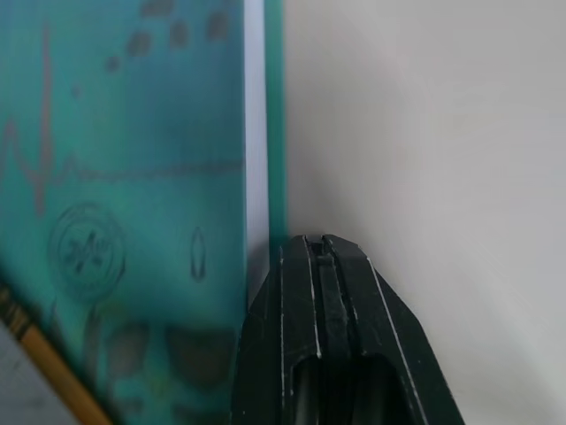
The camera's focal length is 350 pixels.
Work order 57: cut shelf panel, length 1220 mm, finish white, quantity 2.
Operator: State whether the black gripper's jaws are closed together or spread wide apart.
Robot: Closed together
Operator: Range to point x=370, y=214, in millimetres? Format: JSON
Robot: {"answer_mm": 93}
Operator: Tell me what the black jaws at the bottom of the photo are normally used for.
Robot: Gripping and picking up objects
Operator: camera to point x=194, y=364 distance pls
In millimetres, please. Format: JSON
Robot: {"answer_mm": 92}
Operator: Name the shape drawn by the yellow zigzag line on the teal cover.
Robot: The zigzag line is red, not yellow, and it looks like a heartbeat trace.
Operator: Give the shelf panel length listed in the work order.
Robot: The shelf panel length is 1220 mm.
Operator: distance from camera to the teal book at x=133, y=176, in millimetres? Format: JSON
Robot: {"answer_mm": 101}
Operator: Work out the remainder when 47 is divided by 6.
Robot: 5
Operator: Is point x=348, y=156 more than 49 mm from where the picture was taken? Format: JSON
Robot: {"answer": true}
